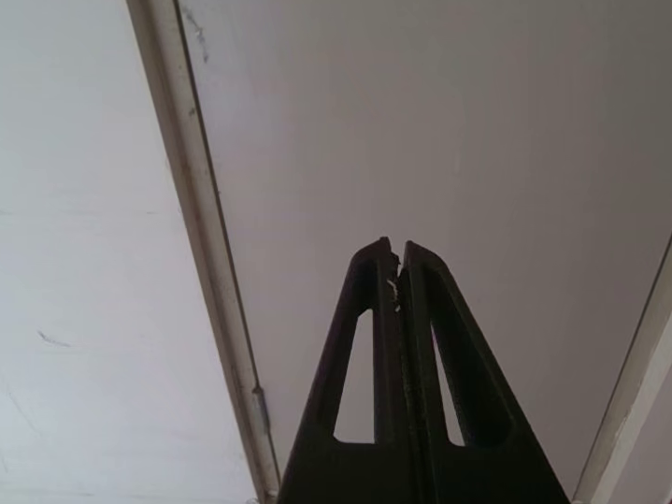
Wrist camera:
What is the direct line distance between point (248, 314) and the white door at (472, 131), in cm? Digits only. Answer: 37.0
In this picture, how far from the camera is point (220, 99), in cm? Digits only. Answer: 61.9
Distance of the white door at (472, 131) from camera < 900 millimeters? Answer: Yes.
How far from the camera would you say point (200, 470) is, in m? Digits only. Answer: 0.973
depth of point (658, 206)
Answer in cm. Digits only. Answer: 65.0
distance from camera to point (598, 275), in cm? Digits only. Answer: 71.0
